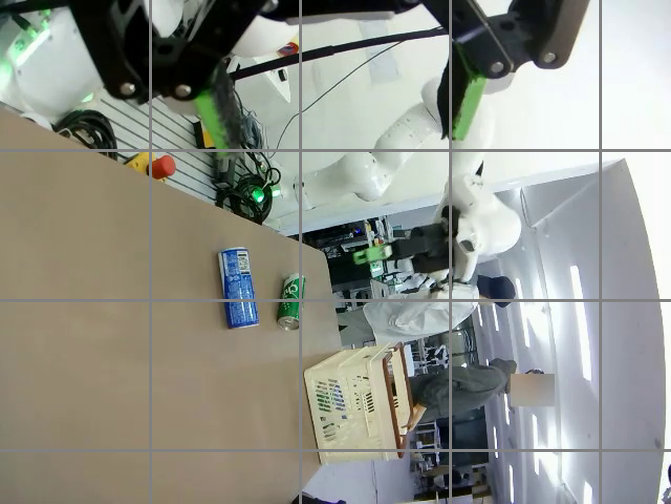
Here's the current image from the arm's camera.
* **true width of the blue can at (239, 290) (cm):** 5.2
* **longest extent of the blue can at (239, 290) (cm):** 13.3
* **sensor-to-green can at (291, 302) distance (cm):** 83.0
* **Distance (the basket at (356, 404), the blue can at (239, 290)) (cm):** 43.5
